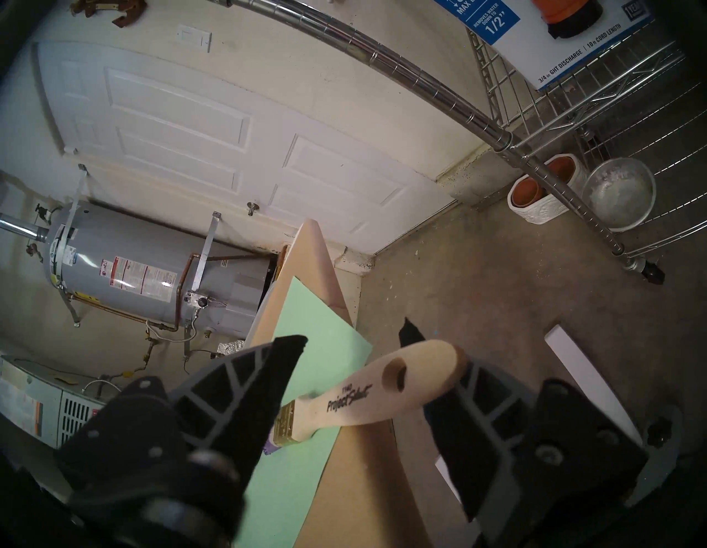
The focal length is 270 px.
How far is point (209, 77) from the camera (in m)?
0.794
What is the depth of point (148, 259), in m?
1.496
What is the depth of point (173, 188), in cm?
143.1
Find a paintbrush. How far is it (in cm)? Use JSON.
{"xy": [401, 381], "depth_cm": 8.5}
